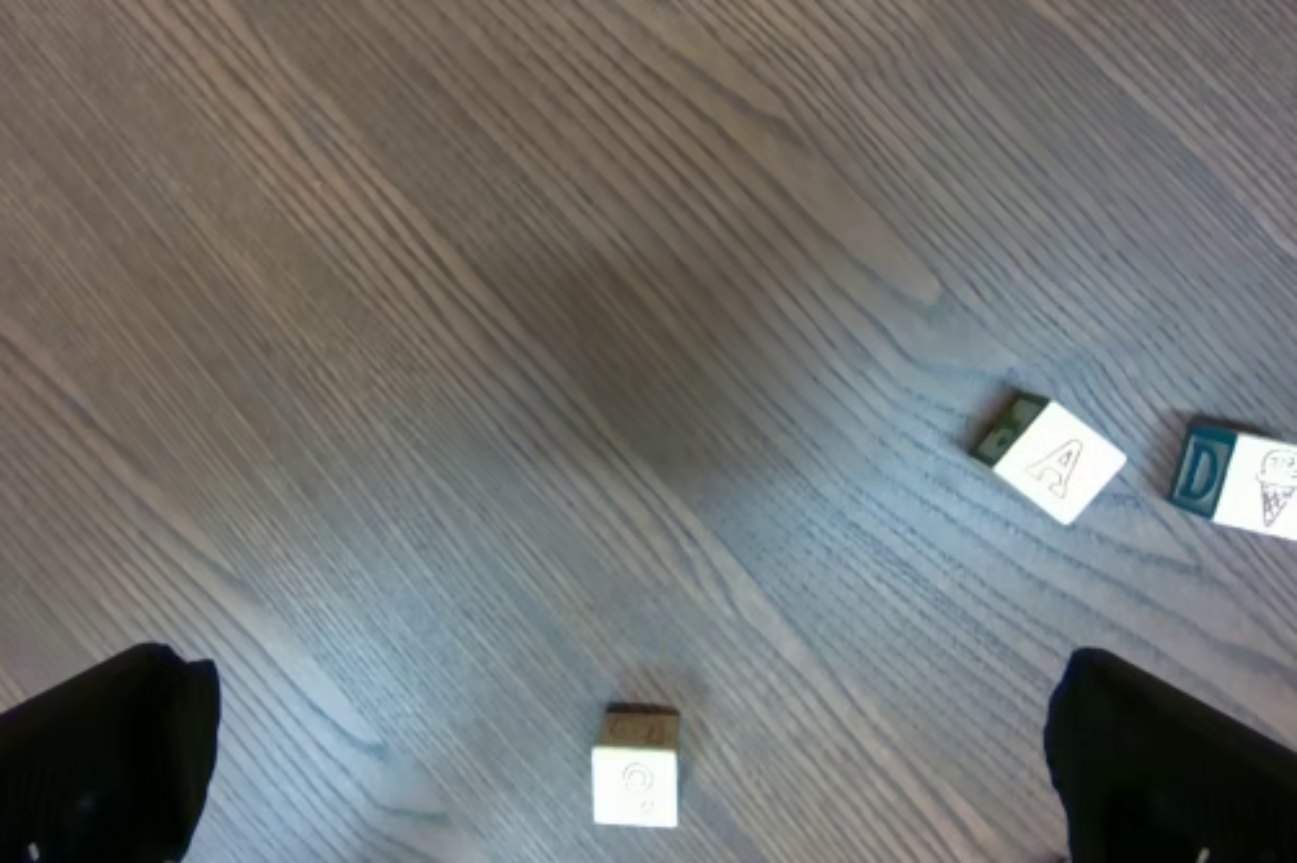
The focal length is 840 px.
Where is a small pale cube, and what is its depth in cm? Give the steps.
Position in the image: (634, 755)
Edges: (592, 767), (675, 769)
Size in the image = √((675 − 592)² + (769 − 767)²) = 83 px
Real size ≈ 3.0 cm
Depth = focal length × real size / size in the image = 840 × 3.0 / 83 = 30.4 cm
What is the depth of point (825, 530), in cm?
31.6
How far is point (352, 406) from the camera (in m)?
0.339
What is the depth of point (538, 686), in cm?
33.8
